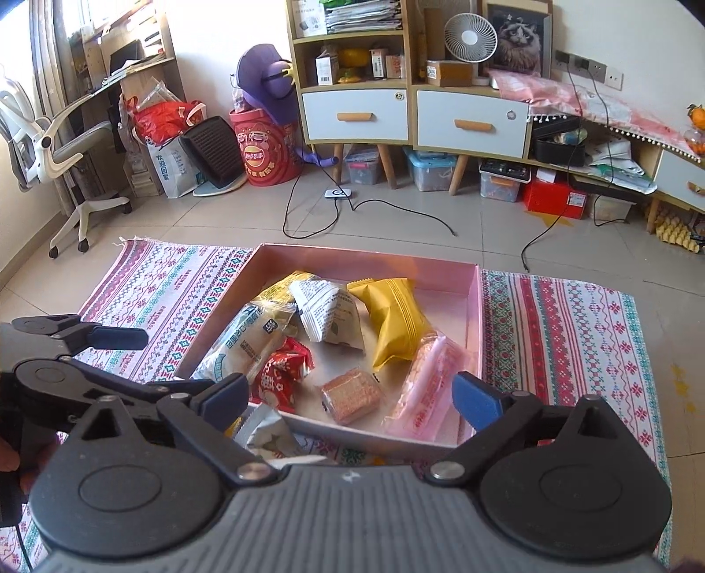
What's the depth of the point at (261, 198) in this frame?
49.1 in
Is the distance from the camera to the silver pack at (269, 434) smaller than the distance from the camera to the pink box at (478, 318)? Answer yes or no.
Yes
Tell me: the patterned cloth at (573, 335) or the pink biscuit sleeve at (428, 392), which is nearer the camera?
The pink biscuit sleeve
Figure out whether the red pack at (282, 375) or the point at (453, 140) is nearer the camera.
The red pack at (282, 375)
